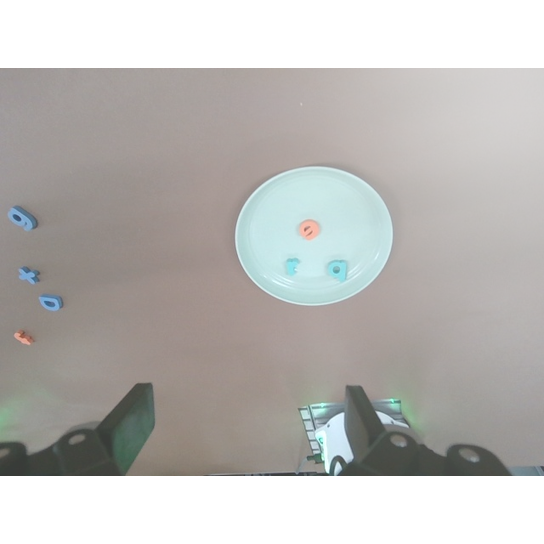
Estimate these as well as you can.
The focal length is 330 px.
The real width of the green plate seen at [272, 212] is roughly 19.8cm.
